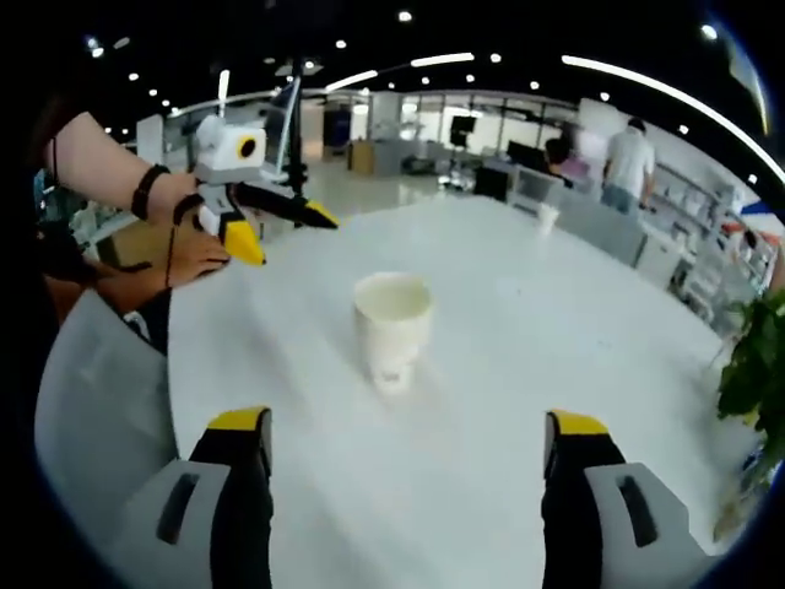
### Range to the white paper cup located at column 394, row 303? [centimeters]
Around 22.9 cm

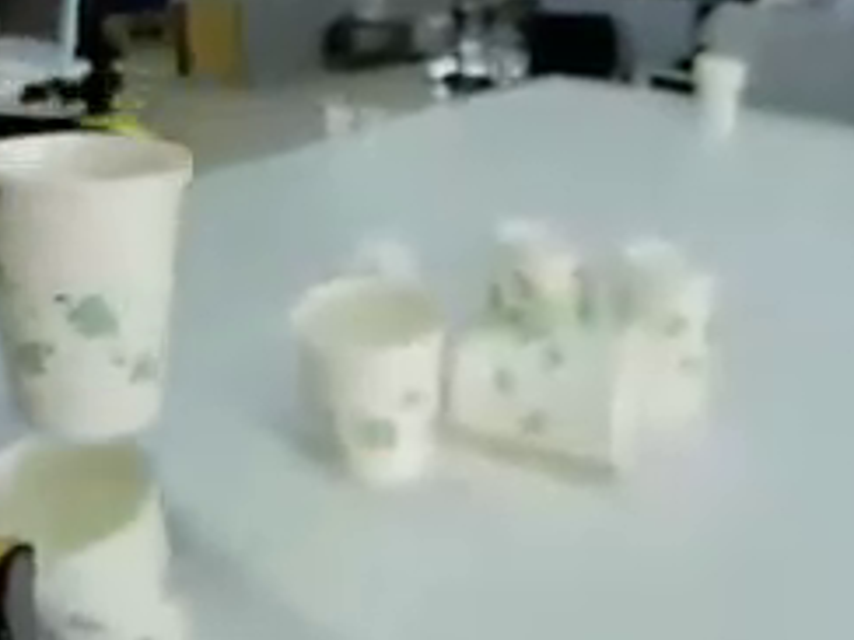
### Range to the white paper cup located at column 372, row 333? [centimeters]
Around 33.5 cm

